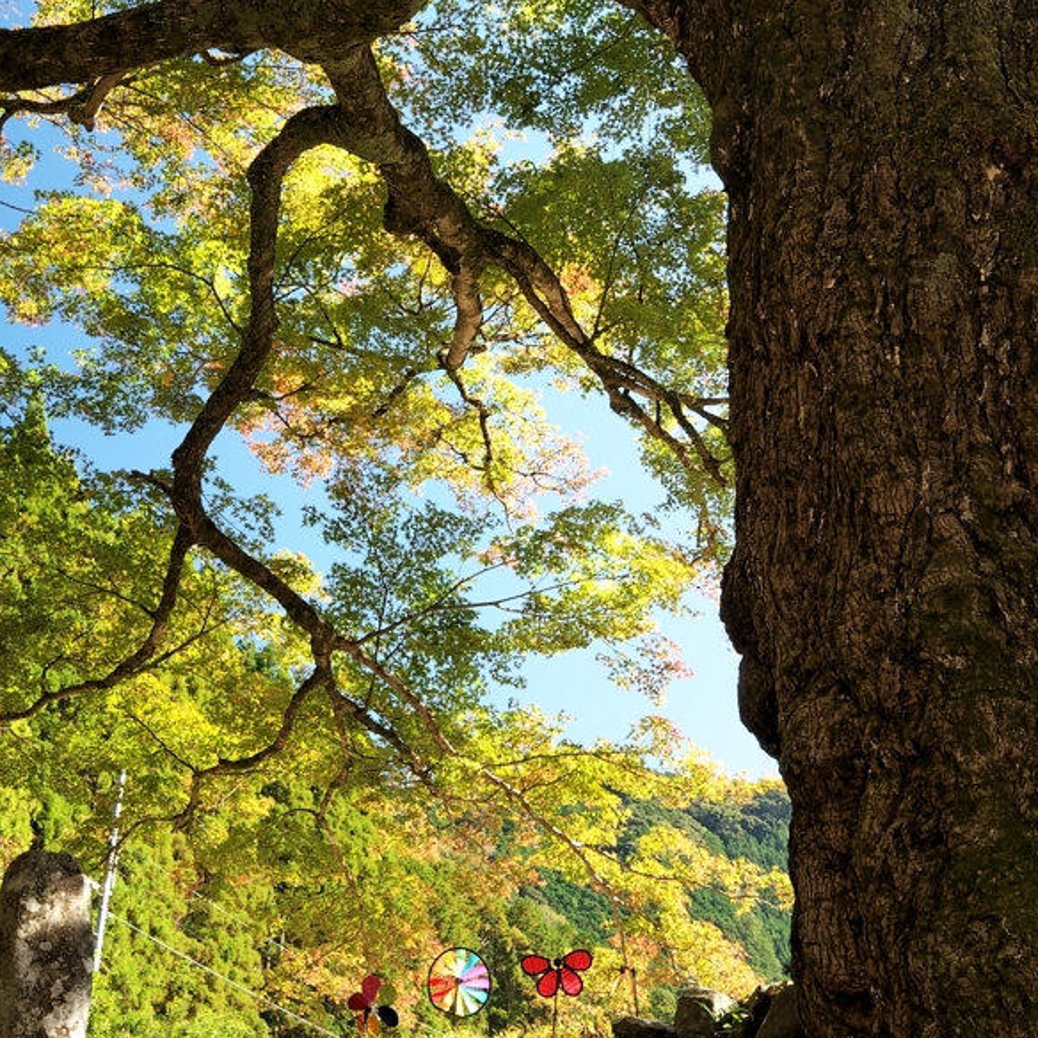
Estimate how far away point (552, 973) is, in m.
4.387
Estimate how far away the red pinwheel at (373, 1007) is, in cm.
453.5
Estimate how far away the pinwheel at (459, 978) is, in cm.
471.9
